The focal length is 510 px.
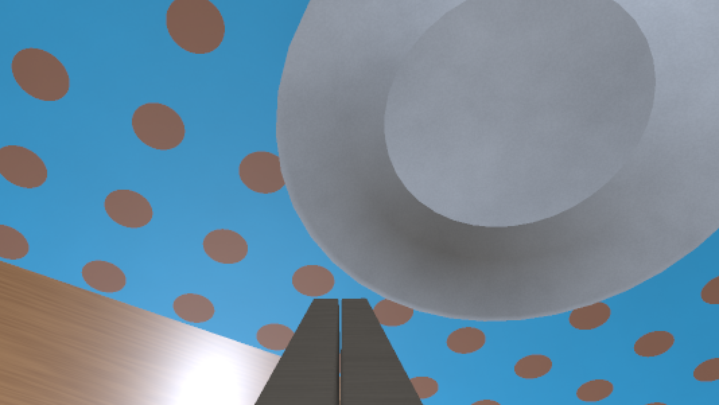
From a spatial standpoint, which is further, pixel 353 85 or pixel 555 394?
pixel 555 394

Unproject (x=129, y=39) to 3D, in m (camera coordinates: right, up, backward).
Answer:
(-0.078, 0.056, -0.173)

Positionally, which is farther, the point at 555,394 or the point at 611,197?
the point at 555,394

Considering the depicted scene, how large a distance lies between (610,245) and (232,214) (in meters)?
0.155

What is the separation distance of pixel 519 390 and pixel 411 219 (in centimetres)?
13.8

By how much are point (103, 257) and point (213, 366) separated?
8.4cm

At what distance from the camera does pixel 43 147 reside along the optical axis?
7.68 inches

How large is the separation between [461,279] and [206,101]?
0.407 feet

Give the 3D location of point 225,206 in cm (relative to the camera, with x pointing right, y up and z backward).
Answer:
(-5.6, -0.2, -21.2)

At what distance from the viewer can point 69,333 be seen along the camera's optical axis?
25.4 centimetres

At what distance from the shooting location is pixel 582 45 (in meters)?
0.172

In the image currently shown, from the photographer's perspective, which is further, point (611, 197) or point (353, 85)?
point (611, 197)

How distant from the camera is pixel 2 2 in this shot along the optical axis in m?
0.165

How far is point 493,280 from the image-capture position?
0.218m

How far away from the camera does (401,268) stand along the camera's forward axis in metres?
0.211

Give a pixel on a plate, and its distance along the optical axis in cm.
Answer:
[528, 120], 18.8 cm

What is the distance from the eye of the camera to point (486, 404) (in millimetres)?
289

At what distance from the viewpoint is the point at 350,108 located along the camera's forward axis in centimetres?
17.7
